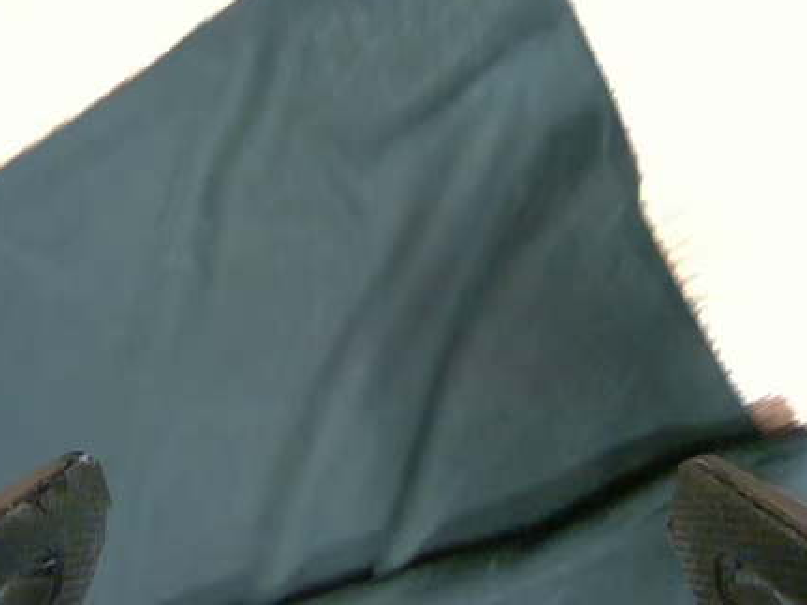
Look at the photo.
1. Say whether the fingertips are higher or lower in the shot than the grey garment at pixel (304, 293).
lower
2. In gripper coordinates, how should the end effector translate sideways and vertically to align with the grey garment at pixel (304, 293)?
left 3.6 cm; down 4.5 cm
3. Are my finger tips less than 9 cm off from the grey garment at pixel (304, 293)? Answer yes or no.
no
